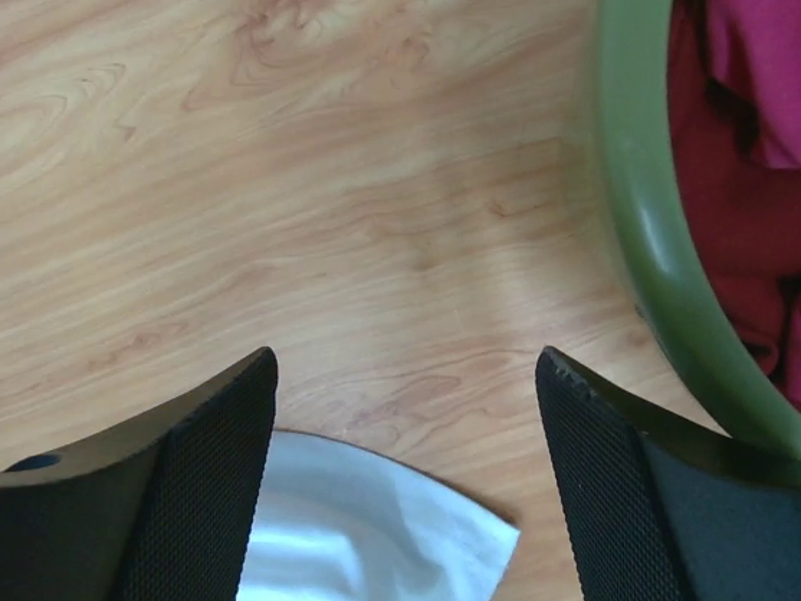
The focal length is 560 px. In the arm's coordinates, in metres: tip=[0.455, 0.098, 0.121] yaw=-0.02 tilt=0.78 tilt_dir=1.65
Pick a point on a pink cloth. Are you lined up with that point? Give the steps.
Pink cloth: pixel (790, 13)
Where the gripper would land if it went straight down: (431, 317)
Offset right in the picture ≈ 0.091 m
Offset up in the picture ≈ 0.087 m
Picture right, in the arm's axes = (cos(yaw), sin(yaw)) = (cos(-0.02), sin(-0.02)) = (1.000, -0.020)
Picture up, in the arm's axes = (-sin(yaw), cos(yaw)) = (0.020, 1.000)
Move = offset right * picture right + offset up * picture up = 0.091 * (1.000, -0.020) + 0.087 * (0.020, 1.000) = (0.093, 0.085) m
New position = tip + move = (0.455, 0.098) + (0.093, 0.085) = (0.548, 0.183) m
Length of the move = sqrt(0.093^2 + 0.085^2) = 0.126 m
Lined up (within 0.02 m)? 0.126 >= 0.02, so no
